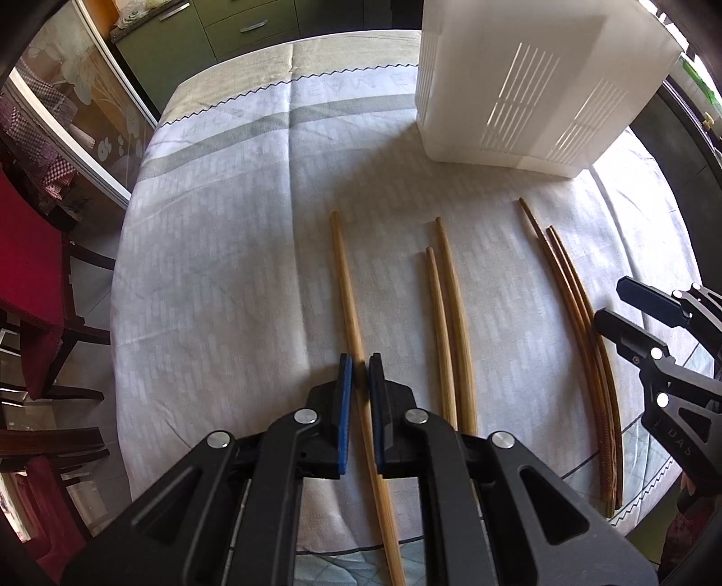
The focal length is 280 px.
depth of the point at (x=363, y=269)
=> The depth is 13.9 cm.
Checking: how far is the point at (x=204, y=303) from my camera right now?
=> 13.7 cm or so.
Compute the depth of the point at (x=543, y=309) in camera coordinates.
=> 13.0 cm, roughly.
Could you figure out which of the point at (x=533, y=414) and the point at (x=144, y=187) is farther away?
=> The point at (x=144, y=187).
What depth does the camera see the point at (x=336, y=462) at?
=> Somewhere near 6.6 cm.
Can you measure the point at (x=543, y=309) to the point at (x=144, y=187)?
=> Estimated: 29.5 cm.
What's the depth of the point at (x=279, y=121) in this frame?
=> It's roughly 17.0 cm from the lens.
